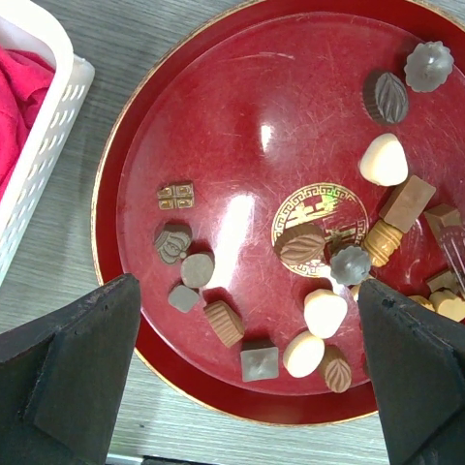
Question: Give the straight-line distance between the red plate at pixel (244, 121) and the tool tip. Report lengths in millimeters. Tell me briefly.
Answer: 151 mm.

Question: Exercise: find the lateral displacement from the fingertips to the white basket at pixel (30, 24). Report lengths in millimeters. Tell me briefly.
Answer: Just about 89 mm to the left.

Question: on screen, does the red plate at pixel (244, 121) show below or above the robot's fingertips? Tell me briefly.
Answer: In the photo, the red plate at pixel (244, 121) is above the robot's fingertips.

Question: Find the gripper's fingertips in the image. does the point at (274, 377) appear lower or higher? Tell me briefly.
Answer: The point at (274, 377) is lower in the image.

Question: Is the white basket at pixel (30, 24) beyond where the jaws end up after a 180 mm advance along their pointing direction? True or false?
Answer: false

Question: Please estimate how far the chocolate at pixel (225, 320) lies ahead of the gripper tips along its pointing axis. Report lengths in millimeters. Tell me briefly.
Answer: 60 mm from the fingertips.

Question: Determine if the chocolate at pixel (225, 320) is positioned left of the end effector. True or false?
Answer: true

